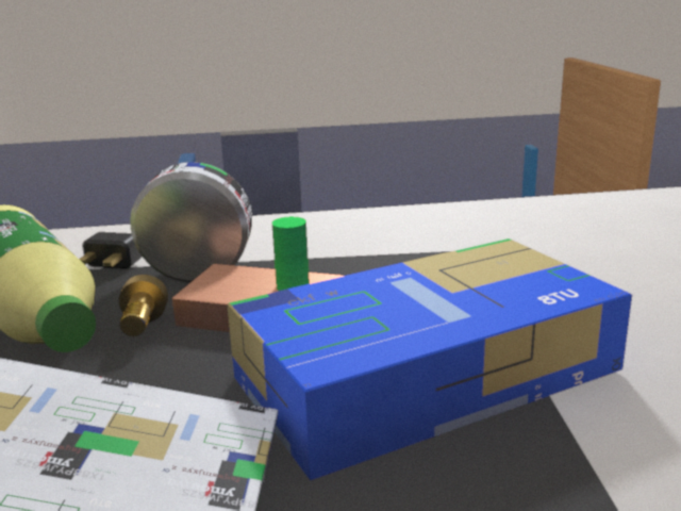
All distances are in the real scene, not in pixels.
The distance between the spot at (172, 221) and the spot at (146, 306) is 81 mm.
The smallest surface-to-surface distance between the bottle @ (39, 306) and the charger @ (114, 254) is 18 mm.
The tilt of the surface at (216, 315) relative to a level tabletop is 90 degrees.
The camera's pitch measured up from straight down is 69 degrees.
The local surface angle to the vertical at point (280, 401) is 0 degrees.
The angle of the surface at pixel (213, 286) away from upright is 90 degrees.
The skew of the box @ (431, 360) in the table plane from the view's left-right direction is 27 degrees.
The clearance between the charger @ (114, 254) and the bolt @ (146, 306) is 72 mm.
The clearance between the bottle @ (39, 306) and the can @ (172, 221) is 46 mm.
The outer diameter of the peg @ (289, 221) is 22 mm.
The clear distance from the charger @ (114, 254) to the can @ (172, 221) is 18 mm.
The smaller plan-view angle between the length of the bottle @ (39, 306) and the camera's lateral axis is 55 degrees.
